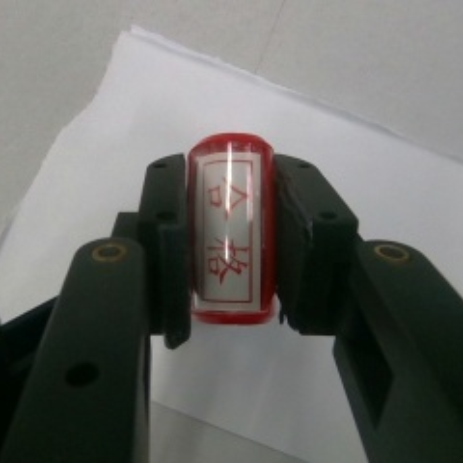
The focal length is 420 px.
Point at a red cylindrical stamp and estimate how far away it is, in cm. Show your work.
Position in the image: (230, 199)
Endpoints: (229, 133), (233, 322)
Apparent size = sqrt((233 - 229)^2 + (322 - 133)^2) = 189 px
Real size ≈ 4.5 cm
Distance = focal length * real size / apparent size = 420 * 4.5 / 189 = 10.0 cm
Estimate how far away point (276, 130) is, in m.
0.14
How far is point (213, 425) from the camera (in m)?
0.13
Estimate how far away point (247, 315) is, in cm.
9.9
